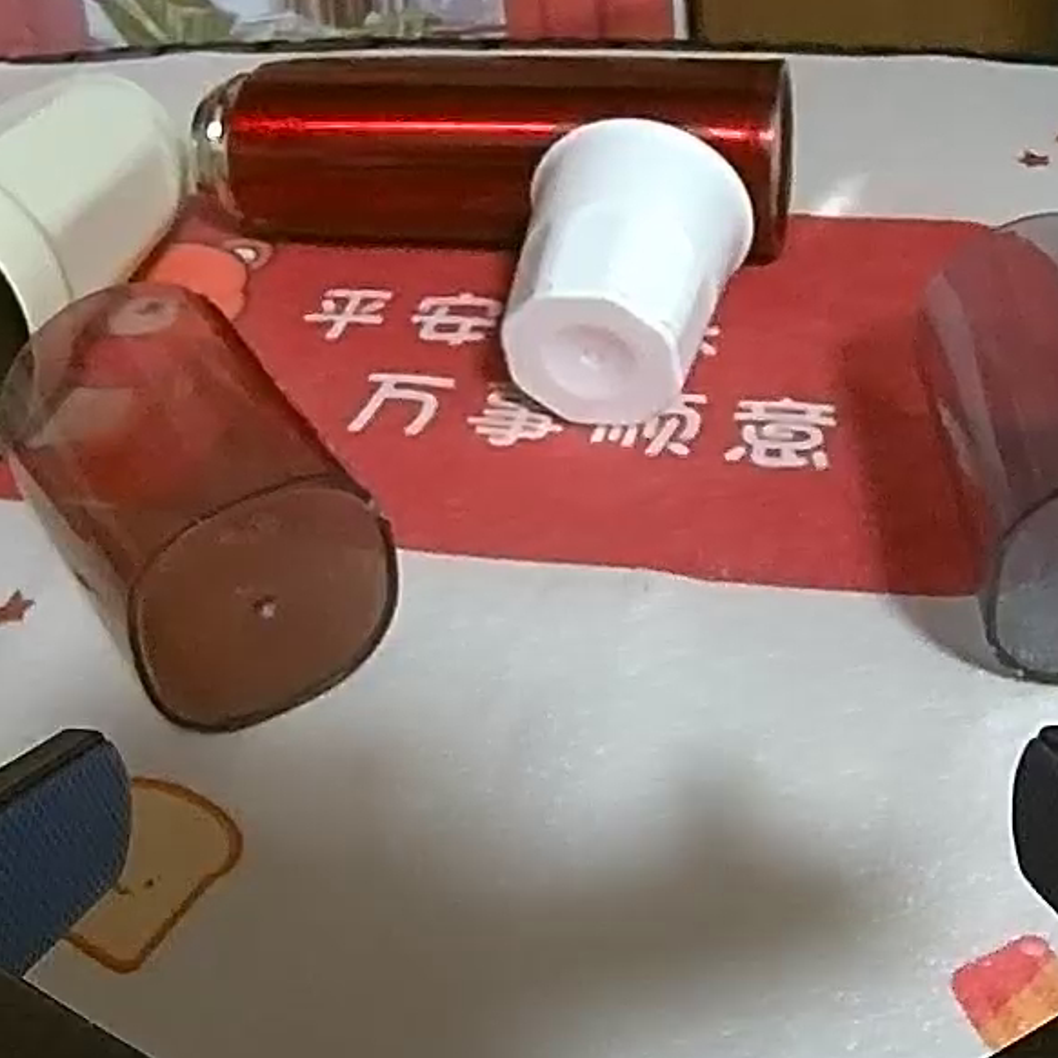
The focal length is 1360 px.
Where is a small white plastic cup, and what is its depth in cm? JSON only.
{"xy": [640, 226], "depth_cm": 34.8}
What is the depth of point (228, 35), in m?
0.810
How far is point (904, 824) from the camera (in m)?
0.252
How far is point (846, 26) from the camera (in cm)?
69.5
